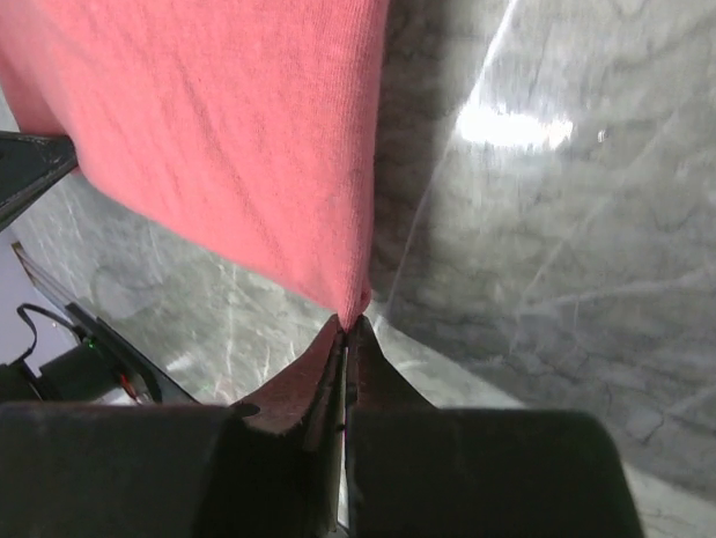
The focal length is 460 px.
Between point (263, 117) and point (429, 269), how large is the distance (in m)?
0.062

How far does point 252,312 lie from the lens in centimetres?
22.3

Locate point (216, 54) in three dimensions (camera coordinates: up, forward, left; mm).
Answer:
(59, 125, 39)

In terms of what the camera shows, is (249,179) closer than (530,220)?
No

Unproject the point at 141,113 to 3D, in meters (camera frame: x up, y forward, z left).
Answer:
(0.059, 0.172, 0.082)

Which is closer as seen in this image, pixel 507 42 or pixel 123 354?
pixel 507 42

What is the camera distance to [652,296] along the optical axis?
0.091 metres

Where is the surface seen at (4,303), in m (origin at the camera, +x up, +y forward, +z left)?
(-0.051, 0.676, 0.525)

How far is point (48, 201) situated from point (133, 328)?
0.132 meters

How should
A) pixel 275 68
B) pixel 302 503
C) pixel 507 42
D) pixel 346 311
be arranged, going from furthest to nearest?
pixel 346 311 > pixel 275 68 > pixel 507 42 > pixel 302 503

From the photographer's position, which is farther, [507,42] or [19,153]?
[19,153]

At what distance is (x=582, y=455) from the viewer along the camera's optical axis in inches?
1.23

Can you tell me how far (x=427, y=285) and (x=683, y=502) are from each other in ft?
0.272

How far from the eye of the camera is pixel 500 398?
0.444 ft

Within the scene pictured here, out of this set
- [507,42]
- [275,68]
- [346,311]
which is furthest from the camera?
[346,311]

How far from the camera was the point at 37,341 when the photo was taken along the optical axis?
72.7 centimetres

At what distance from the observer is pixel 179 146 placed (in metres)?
0.163

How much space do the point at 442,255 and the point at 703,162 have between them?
0.203 ft

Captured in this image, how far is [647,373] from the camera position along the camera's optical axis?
0.100 m

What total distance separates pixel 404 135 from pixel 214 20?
59 mm

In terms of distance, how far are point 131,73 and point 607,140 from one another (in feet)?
0.515

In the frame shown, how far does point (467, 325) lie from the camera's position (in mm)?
130

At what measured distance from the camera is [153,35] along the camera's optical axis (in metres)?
0.142
